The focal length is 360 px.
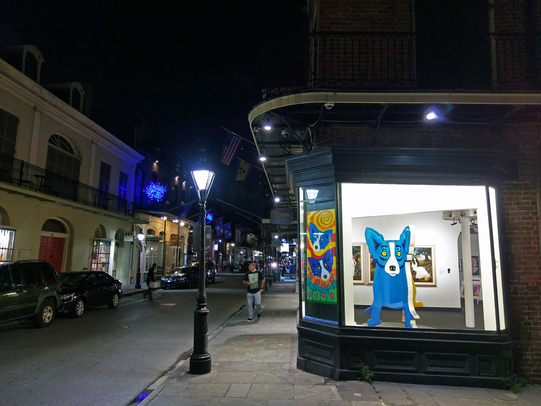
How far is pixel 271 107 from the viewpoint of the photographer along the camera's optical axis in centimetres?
606

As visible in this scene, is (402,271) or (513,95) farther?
(402,271)

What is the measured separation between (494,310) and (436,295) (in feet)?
14.0

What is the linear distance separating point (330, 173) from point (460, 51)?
330cm

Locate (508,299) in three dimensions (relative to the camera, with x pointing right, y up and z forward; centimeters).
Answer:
(397, -160, 599)

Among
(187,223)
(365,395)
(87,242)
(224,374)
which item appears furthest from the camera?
(187,223)

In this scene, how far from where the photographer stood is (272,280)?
3362 cm

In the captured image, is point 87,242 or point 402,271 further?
point 87,242

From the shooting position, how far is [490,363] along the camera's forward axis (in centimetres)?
560

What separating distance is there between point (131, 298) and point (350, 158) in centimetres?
1524

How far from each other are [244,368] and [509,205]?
5.45 metres

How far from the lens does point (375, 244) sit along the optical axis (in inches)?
286

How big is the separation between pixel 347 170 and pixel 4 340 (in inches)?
343

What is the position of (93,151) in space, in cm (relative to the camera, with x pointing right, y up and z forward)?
(-1072, 310, 2186)

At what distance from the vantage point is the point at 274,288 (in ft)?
84.2

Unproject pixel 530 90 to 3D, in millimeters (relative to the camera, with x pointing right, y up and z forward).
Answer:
(4195, 1817, 5816)

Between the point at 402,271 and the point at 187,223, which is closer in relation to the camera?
the point at 402,271

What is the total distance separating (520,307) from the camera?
19.6 feet

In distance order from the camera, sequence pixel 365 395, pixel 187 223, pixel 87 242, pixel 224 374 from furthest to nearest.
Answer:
pixel 187 223 → pixel 87 242 → pixel 224 374 → pixel 365 395

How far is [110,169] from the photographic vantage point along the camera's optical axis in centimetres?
2409

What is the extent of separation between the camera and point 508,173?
246 inches

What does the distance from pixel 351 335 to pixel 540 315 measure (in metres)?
3.17

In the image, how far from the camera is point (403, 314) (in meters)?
7.39
